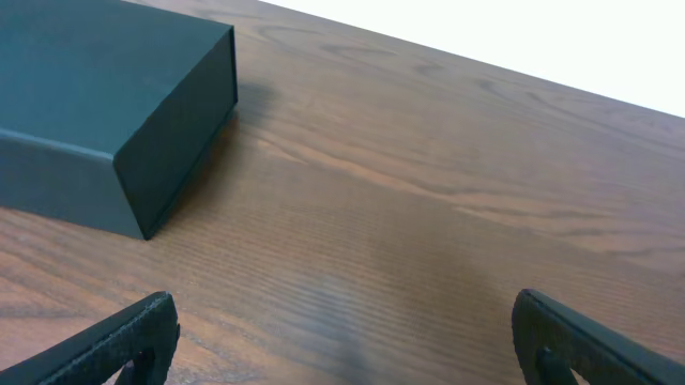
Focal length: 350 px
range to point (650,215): 0.36 m
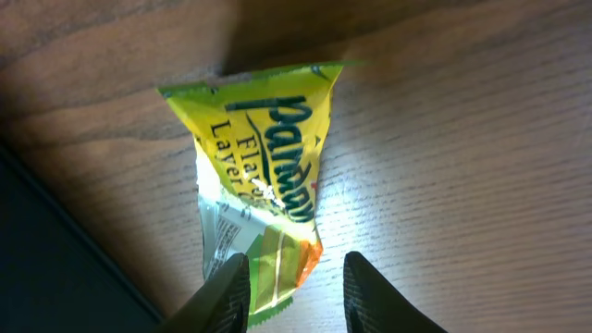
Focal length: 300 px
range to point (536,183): 0.11 m
